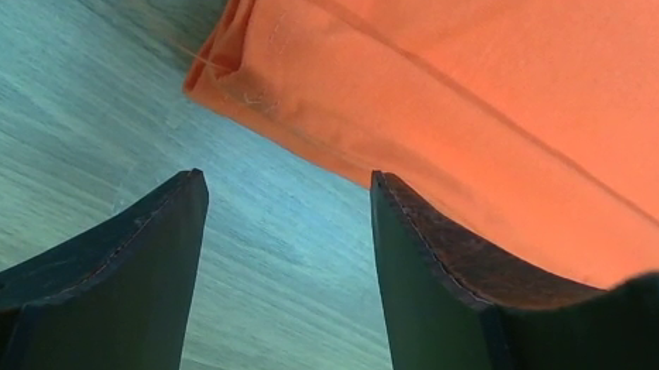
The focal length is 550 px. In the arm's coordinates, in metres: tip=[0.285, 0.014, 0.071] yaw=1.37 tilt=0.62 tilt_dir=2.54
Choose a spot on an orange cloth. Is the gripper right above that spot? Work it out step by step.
Orange cloth: at (500, 14)
Going straight down, the gripper lands at: (249, 116)
Gap right in the image ≈ 0.100 m
Gap up in the image ≈ 0.033 m
Image right, in the arm's axes = (cos(yaw), sin(yaw)) = (cos(1.37), sin(1.37)) = (0.199, 0.980)
Image up, in the arm's axes = (-sin(yaw), cos(yaw)) = (-0.980, 0.199)
Move = gap right × image right + gap up × image up = 0.100 × (0.199, 0.980) + 0.033 × (-0.980, 0.199) = (-0.012, 0.105) m
Goal = tip + move = (0.285, 0.014) + (-0.012, 0.105) = (0.273, 0.119) m
Length of the move = √((-0.012)² + 0.105²) = 0.106 m
Lined up (within 0.02 m)? 0.106 ≥ 0.02, so no
